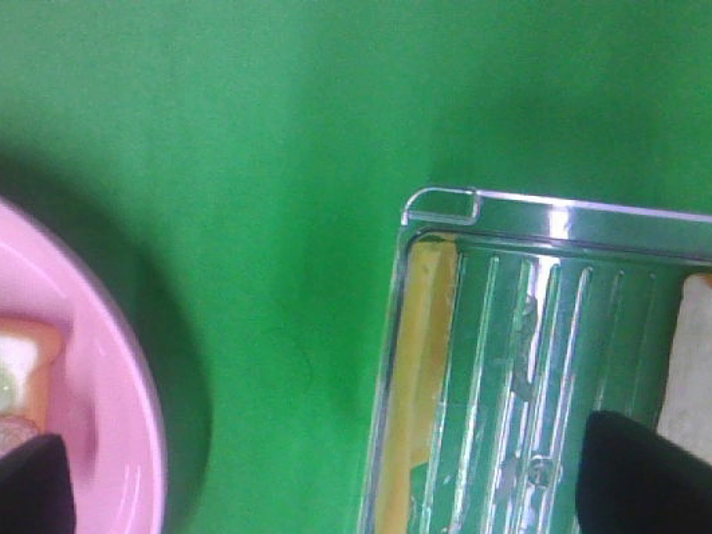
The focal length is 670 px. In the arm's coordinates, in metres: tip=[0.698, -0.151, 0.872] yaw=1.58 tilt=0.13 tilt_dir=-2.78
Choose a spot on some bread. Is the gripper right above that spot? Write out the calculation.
Bread: pixel (705, 364)
Spot straight below the gripper: (321, 299)
Gap right in the picture ≈ 0.123 m
Gap up in the picture ≈ -0.011 m
Picture right, in the arm's axes = (cos(yaw), sin(yaw)) = (cos(1.58), sin(1.58)) = (-0.009, 1.000)
Picture up, in the arm's axes = (-sin(yaw), cos(yaw)) = (-1.000, -0.009)
Move = gap right * picture right + gap up * picture up = 0.123 * (-0.009, 1.000) + (-0.011) * (-1.000, -0.009) = (0.010, 0.123) m
Target = tip + move = (0.698, -0.151) + (0.010, 0.123) = (0.708, -0.028) m
Distance to move = sqrt(0.010^2 + 0.123^2) = 0.123 m
Lined up (within 0.02 m)? 0.123 >= 0.02, so no
